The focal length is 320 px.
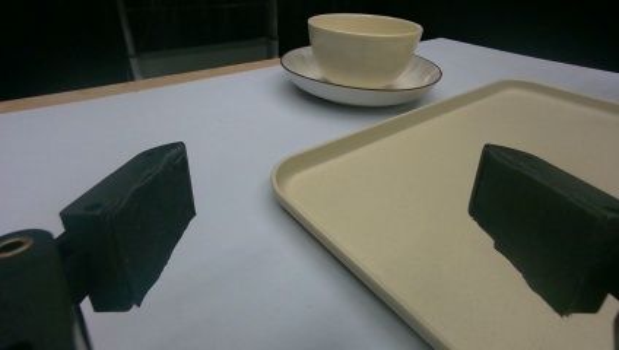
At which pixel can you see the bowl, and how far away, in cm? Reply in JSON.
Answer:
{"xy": [365, 47], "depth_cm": 29.4}

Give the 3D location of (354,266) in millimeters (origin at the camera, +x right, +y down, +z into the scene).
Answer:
(21, 42, 148)

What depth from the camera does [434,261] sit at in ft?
0.536

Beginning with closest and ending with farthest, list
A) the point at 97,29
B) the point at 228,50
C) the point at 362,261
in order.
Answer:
the point at 362,261
the point at 97,29
the point at 228,50

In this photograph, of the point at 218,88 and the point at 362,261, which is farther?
the point at 218,88

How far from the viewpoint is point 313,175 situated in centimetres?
22.1

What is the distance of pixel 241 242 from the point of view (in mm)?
171

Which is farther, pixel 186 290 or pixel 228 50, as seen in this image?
pixel 228 50

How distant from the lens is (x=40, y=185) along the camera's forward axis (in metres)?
0.201

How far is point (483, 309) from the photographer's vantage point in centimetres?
14.2

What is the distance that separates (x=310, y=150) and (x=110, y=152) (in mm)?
151

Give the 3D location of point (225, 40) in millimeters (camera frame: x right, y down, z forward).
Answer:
(-466, -749, 1749)

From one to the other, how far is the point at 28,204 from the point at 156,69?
1.631m

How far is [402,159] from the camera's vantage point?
24.5 centimetres

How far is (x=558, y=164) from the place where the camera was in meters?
0.251

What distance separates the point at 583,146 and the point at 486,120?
3.17 inches

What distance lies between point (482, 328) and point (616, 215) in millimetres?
97

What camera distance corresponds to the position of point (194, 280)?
0.150 meters
